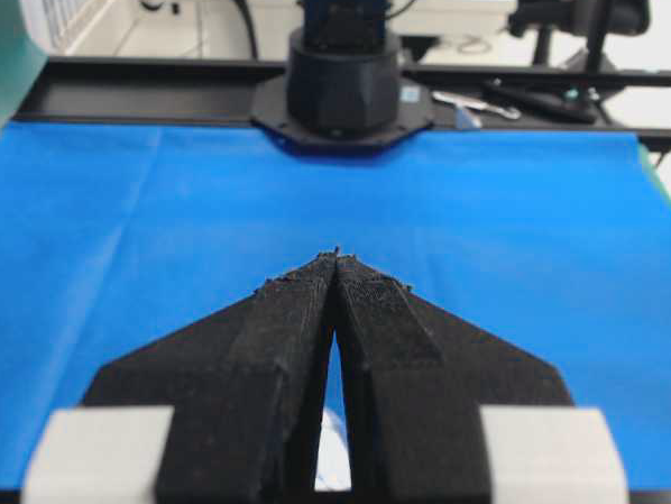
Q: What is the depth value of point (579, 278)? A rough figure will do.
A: 23 in or so.
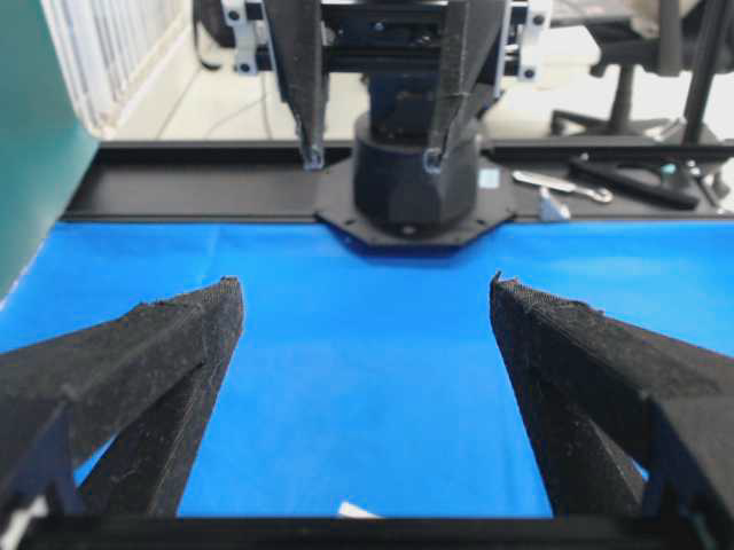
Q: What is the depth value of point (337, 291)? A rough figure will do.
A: 25 in or so.
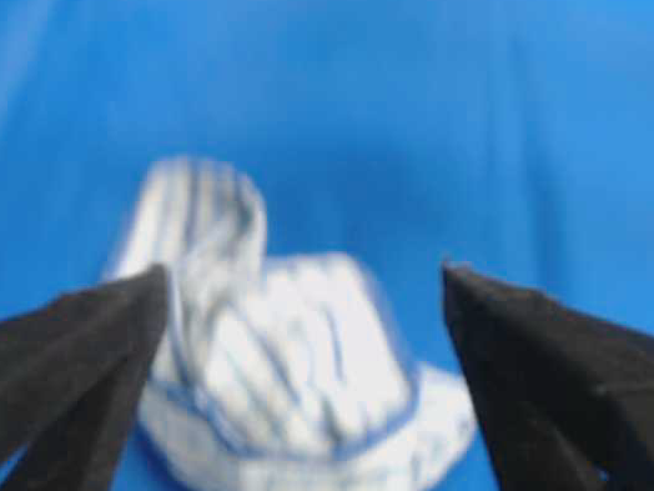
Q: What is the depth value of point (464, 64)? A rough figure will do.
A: 18 in or so.
